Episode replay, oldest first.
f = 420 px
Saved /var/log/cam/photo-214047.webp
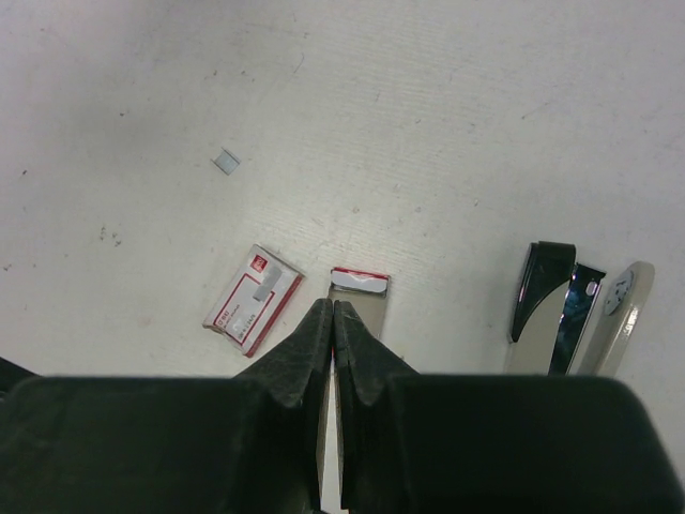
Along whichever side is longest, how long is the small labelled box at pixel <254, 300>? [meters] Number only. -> 0.062
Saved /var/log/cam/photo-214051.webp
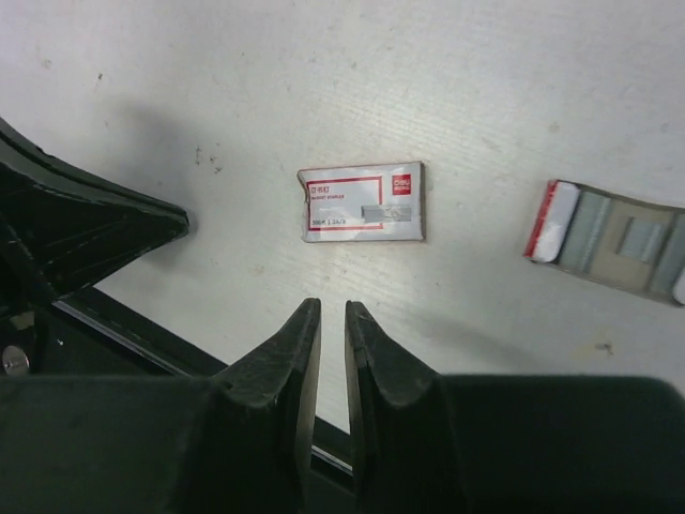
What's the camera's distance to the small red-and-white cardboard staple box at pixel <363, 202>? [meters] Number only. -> 0.222
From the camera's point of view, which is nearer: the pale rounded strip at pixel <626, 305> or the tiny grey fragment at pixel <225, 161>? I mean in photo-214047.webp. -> pale rounded strip
